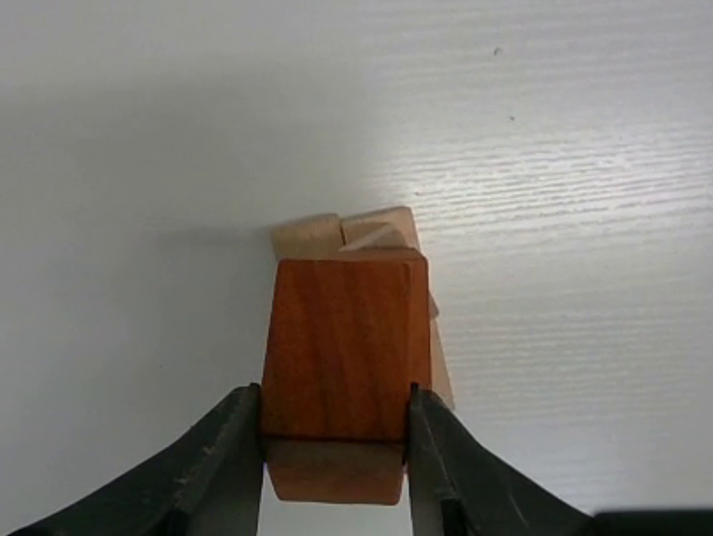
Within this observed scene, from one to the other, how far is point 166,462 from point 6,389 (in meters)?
0.193

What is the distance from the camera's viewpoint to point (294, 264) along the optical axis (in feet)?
0.485

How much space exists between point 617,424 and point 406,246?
0.362 ft

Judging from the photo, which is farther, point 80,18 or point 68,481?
point 68,481

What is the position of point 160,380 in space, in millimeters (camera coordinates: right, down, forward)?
(-73, 42, 259)

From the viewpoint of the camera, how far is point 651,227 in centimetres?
25.4

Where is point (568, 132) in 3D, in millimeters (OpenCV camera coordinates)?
(75, -48, 250)

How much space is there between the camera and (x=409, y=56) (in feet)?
0.807

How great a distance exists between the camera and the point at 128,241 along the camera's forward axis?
9.94 inches

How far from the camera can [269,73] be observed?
246mm

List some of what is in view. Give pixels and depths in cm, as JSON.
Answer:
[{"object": "reddish-brown block", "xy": [345, 344], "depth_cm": 13.7}]

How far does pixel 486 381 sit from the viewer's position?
0.261 metres

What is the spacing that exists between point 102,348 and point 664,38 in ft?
0.755

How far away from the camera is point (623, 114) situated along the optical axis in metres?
0.249

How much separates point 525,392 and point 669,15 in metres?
0.143

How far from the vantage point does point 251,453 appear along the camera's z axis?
12.5 centimetres
